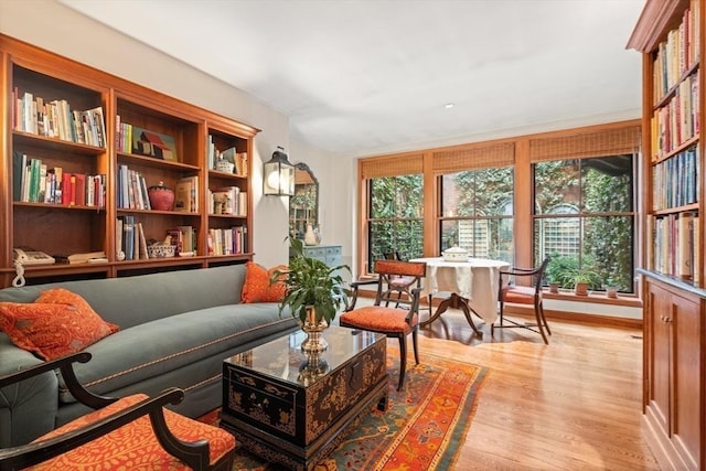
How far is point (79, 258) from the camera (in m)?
2.326
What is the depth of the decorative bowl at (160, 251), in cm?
284.2
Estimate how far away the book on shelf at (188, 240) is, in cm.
310.0
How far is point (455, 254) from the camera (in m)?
4.059
